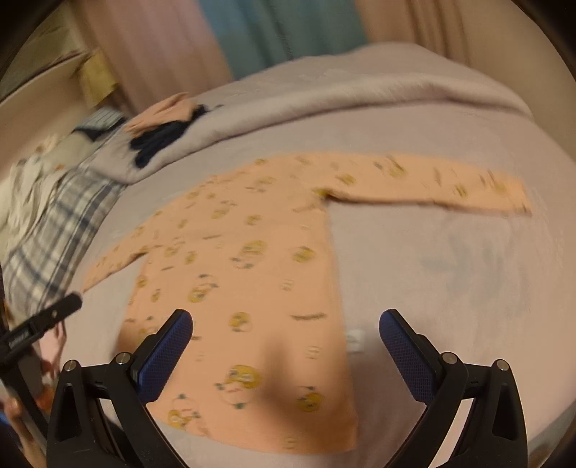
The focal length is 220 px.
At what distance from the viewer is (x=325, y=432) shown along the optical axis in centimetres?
13.1

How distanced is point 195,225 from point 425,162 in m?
0.396

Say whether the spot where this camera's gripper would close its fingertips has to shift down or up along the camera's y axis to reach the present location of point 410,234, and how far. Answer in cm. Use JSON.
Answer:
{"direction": "up", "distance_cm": 5.2}

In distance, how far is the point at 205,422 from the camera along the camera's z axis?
0.158 m

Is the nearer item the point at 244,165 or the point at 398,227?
the point at 398,227

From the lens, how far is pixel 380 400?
5.33 inches

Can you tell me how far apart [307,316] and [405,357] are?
0.436 feet

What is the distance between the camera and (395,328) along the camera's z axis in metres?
0.089

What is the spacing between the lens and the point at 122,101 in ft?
3.291

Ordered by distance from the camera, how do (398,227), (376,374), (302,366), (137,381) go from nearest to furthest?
(137,381)
(376,374)
(302,366)
(398,227)

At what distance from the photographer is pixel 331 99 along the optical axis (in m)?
0.459

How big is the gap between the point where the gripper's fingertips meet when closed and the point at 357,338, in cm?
8.7

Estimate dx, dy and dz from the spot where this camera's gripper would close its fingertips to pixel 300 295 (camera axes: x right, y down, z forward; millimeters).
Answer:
(13, 11, 92)

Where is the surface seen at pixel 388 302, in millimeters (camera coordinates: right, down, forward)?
(94, 50, 186)

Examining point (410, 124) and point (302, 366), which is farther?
point (410, 124)

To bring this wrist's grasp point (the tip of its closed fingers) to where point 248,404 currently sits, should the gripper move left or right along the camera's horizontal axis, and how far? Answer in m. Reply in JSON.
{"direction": "left", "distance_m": 0.037}

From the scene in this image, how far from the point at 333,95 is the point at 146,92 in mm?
1391

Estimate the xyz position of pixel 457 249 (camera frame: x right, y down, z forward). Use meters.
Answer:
(0.181, 0.002, 0.185)

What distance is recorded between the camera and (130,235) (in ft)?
1.533

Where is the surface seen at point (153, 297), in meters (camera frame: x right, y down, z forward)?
(-0.207, 0.077, 0.294)

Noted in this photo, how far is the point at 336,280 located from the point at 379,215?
10.1 centimetres

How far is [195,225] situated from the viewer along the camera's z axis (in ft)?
1.208

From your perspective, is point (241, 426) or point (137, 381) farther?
point (241, 426)

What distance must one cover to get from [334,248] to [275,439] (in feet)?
0.671

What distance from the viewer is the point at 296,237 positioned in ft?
0.883

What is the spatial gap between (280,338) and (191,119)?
0.763 meters

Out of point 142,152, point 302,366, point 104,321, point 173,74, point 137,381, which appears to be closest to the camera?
point 137,381
